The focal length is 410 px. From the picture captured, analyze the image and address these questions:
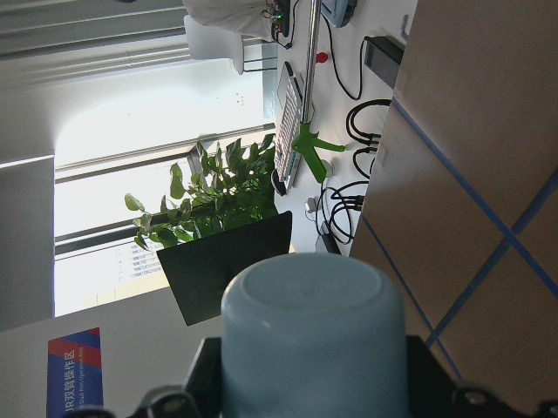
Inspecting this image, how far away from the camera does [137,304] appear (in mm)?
2558

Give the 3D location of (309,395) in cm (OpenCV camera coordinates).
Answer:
(0.7, 4.8, 10.4)

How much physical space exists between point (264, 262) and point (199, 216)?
9.553ft

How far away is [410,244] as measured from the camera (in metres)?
0.587

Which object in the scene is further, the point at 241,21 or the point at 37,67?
the point at 37,67

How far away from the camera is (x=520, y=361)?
1.408 feet

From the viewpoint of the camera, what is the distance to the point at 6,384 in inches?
86.79

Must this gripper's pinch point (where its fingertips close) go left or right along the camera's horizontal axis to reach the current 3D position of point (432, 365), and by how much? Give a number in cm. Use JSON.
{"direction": "right", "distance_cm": 3.6}

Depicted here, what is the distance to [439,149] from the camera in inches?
18.54

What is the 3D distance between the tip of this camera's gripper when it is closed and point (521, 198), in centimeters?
30.9

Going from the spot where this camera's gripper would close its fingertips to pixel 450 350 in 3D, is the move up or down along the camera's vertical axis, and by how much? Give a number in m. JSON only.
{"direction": "down", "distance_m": 0.136}

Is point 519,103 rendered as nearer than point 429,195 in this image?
Yes

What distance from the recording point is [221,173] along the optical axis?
10.135ft

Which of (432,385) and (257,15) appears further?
(257,15)

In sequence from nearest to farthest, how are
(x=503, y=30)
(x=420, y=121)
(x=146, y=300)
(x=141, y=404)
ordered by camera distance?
(x=141, y=404), (x=503, y=30), (x=420, y=121), (x=146, y=300)

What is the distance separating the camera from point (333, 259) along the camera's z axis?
0.138m

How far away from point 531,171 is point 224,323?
0.342 m

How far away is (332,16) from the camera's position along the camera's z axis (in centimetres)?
74.1

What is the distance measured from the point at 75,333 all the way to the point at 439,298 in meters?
2.448

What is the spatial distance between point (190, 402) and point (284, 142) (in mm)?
1172

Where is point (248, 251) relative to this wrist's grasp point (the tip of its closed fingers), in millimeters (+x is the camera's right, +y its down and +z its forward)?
(-90, 45, 829)

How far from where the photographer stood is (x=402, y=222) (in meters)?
0.593

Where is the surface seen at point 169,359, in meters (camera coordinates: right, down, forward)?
(-0.637, 0.862, 2.323)

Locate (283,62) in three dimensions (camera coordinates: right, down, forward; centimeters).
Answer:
(0.8, -41.8, 115.3)

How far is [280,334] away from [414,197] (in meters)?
0.480

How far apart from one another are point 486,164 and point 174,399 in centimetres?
39.1

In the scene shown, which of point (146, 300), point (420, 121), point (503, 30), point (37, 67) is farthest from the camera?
point (37, 67)
